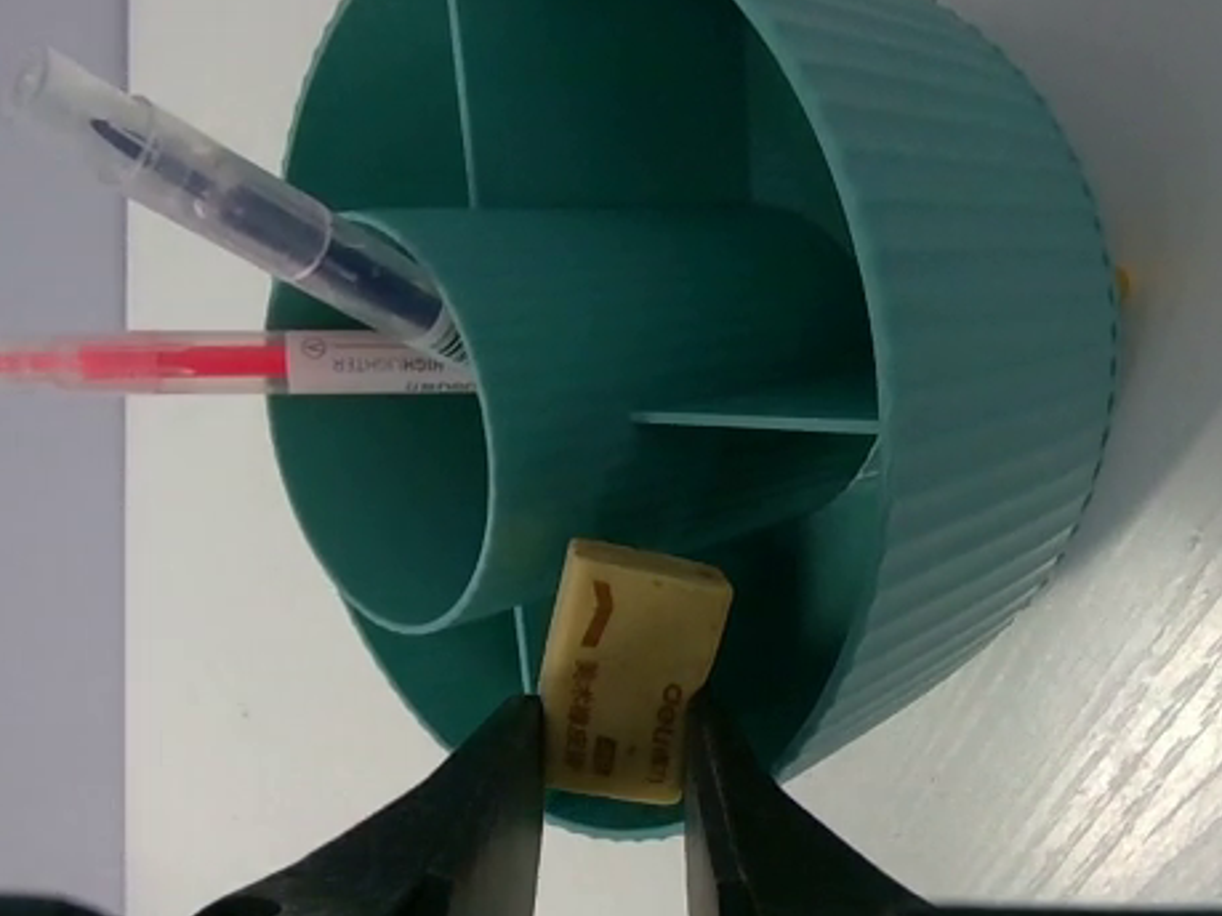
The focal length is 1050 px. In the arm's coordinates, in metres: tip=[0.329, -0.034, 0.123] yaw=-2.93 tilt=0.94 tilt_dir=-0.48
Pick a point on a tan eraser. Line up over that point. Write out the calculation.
Tan eraser: at (640, 616)
Spot straight below the gripper: (613, 723)
Offset right in the picture ≈ 0.005 m
Offset up in the picture ≈ 0.018 m
Picture right, in the arm's axes = (cos(yaw), sin(yaw)) = (cos(-2.93), sin(-2.93)) = (-0.978, -0.210)
Picture up, in the arm's axes = (-sin(yaw), cos(yaw)) = (0.210, -0.978)
Move = offset right × picture right + offset up × picture up = 0.005 × (-0.978, -0.210) + 0.018 × (0.210, -0.978) = (-0.001, -0.019) m
Target = tip + move = (0.329, -0.034) + (-0.001, -0.019) = (0.328, -0.053) m
Distance to move = √((-0.001)² + (-0.019)²) = 0.019 m
Already lined up (within 0.02 m)? 0.019 < 0.02, so yes
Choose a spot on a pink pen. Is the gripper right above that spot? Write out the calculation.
Pink pen: at (339, 363)
Spot straight below the gripper: (613, 723)
Offset right in the picture ≈ -0.053 m
Offset up in the picture ≈ 0.047 m
Picture right, in the arm's axes = (cos(yaw), sin(yaw)) = (cos(-2.93), sin(-2.93)) = (-0.978, -0.210)
Picture up, in the arm's axes = (-sin(yaw), cos(yaw)) = (0.210, -0.978)
Move = offset right × picture right + offset up × picture up = -0.053 × (-0.978, -0.210) + 0.047 × (0.210, -0.978) = (0.062, -0.035) m
Target = tip + move = (0.329, -0.034) + (0.062, -0.035) = (0.391, -0.069) m
Distance to move = √(0.062² + (-0.035)²) = 0.071 m
Lined up (within 0.02 m)? 0.071 ≥ 0.02, so no
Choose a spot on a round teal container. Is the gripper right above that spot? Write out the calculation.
Round teal container: at (757, 235)
Spot straight below the gripper: (613, 723)
Offset right in the picture ≈ -0.026 m (as if seen from straight overhead; perspective puts the point's pixel right of the landing spot)
Offset up in the picture ≈ 0.067 m
Picture right, in the arm's axes = (cos(yaw), sin(yaw)) = (cos(-2.93), sin(-2.93)) = (-0.978, -0.210)
Picture up, in the arm's axes = (-sin(yaw), cos(yaw)) = (0.210, -0.978)
Move = offset right × picture right + offset up × picture up = -0.026 × (-0.978, -0.210) + 0.067 × (0.210, -0.978) = (0.039, -0.060) m
Target = tip + move = (0.329, -0.034) + (0.039, -0.060) = (0.368, -0.094) m
Distance to move = √(0.039² + (-0.060)²) = 0.072 m
Lined up (within 0.02 m)? 0.072 ≥ 0.02, so no
